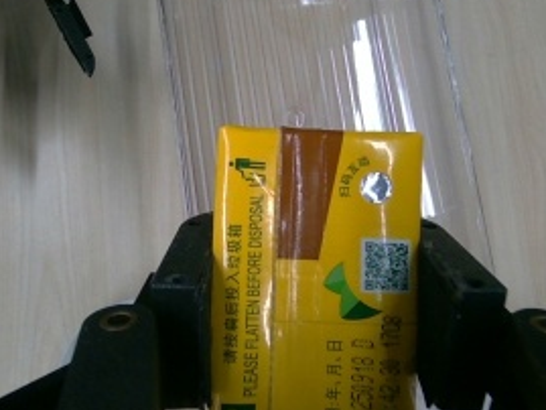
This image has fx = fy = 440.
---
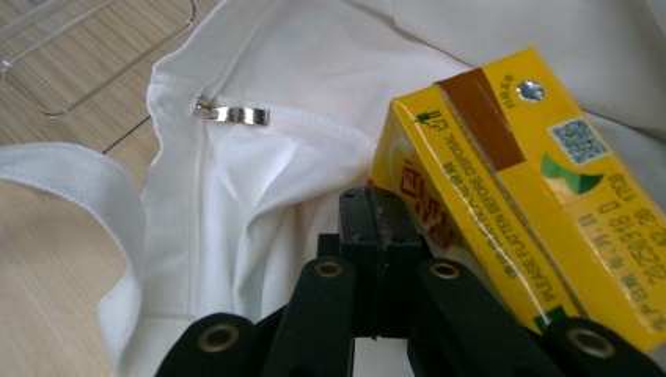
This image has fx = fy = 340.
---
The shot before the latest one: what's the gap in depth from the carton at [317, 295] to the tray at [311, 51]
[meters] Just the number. 0.245
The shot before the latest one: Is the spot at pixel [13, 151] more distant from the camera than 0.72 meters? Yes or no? No.
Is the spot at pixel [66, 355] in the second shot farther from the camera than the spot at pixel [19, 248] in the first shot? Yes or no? No.
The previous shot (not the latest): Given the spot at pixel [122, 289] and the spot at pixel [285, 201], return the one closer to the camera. spot at pixel [285, 201]
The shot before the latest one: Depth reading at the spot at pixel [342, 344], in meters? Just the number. 0.079
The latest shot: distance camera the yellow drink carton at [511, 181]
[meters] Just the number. 0.089
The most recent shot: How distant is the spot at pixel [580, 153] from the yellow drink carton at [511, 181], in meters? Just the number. 0.020
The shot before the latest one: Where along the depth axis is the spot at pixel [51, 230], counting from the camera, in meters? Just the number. 0.285
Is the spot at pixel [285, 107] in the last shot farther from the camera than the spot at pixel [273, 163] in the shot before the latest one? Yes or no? Yes.
